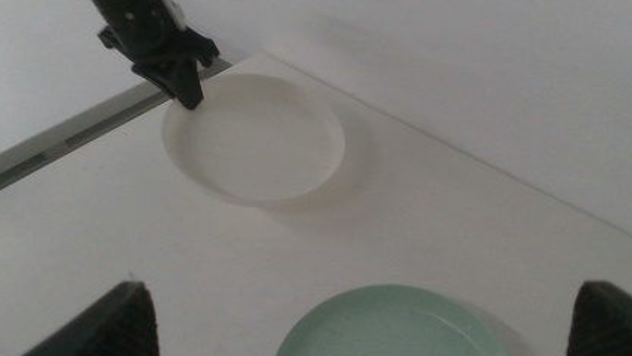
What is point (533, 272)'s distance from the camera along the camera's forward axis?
0.609 meters

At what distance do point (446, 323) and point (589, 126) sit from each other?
21.5cm

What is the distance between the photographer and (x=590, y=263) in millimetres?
612

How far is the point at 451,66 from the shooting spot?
679 mm

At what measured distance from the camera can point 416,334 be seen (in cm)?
56.6

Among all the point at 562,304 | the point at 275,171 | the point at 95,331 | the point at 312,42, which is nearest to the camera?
the point at 95,331

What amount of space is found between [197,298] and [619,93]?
0.400m

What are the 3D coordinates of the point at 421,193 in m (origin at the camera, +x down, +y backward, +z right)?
(0.015, -0.687, 0.106)

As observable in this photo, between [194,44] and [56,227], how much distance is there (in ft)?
0.739

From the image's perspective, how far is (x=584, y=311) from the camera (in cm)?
11.2

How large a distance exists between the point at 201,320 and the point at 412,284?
18.6 cm

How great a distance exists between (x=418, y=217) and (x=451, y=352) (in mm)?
151

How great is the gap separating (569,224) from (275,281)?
28.4cm

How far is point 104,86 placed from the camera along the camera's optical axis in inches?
33.27

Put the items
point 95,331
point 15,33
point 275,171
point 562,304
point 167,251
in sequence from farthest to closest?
point 15,33 → point 275,171 → point 167,251 → point 562,304 → point 95,331

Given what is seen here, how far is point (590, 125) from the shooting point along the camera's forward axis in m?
0.596

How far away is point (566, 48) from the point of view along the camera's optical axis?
0.571 m

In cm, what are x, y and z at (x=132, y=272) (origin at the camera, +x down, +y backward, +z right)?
(8.6, -63.1, -16.8)

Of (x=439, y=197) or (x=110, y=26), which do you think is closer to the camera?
(x=110, y=26)

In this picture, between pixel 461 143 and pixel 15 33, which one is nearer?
pixel 461 143

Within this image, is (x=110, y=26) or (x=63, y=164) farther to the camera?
(x=63, y=164)

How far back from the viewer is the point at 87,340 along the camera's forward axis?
94 millimetres

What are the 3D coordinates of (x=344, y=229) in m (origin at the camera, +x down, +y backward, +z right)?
(0.049, -0.657, 0.028)
